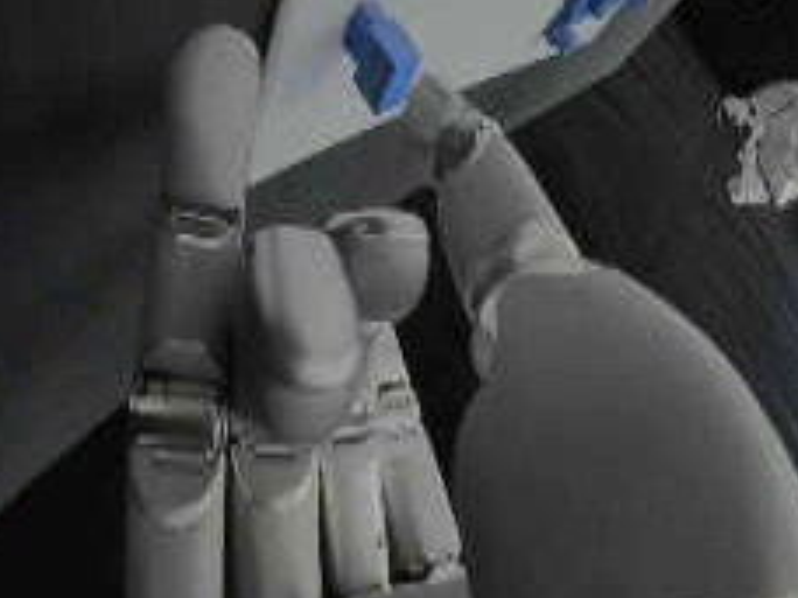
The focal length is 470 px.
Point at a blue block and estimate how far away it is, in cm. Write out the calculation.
Position in the image: (383, 57)
Endpoints: (354, 77), (405, 34)
Apparent size = √((405 − 354)² + (77 − 34)²) = 67 px
Actual size ≈ 2.1 cm
Distance = focal length × actual size ÷ apparent size = 470 × 2.1 ÷ 67 = 14.7 cm
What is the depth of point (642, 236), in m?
1.327
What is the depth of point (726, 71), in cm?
243.0
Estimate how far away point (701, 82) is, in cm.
231.0
